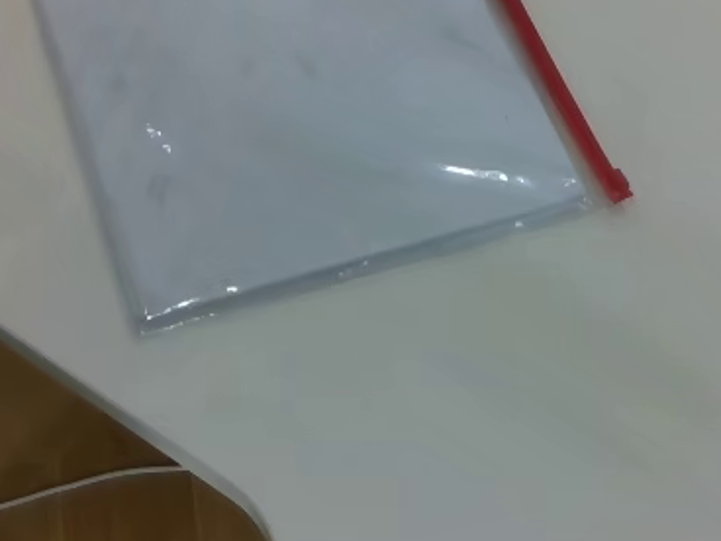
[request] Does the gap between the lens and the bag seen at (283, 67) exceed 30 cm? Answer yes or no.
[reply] yes
